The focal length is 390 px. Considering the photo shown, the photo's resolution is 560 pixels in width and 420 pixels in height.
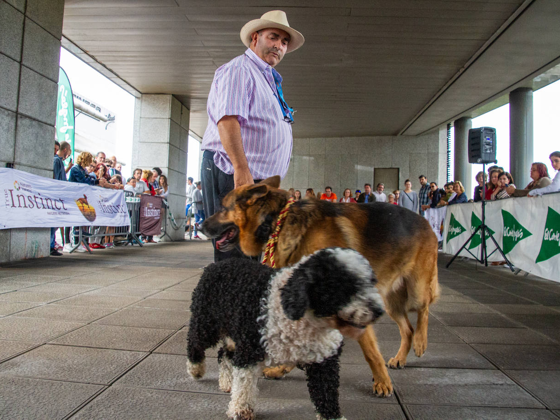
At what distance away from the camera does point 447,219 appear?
37.5 ft

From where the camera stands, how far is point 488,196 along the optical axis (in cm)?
963

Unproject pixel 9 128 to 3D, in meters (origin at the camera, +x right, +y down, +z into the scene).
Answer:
(-4.59, -1.38, 6.70)

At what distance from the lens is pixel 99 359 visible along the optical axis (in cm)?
251

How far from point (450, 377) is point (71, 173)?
29.8ft

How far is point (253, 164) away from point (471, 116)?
17425mm

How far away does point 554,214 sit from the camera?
19.5 feet

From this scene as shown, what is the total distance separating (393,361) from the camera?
104 inches

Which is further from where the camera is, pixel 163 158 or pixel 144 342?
pixel 163 158

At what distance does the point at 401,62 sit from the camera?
36.7ft

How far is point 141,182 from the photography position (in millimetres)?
12417

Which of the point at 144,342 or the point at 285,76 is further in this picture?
the point at 285,76

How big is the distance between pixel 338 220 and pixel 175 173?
531 inches

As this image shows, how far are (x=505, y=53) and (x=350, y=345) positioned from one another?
10272 millimetres

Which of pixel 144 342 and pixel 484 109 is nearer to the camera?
pixel 144 342

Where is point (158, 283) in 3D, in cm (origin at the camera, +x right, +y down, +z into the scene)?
(-168, 103, 543)

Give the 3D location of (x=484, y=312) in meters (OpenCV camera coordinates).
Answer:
(2.27, 1.14, 4.22)

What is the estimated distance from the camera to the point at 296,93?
1467 centimetres

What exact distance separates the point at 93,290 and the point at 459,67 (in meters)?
11.3

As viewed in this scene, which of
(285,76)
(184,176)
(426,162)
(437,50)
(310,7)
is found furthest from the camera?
(426,162)

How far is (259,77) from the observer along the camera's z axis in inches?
114

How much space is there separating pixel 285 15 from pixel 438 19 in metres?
7.23

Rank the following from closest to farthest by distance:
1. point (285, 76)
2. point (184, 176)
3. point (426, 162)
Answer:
1. point (285, 76)
2. point (184, 176)
3. point (426, 162)
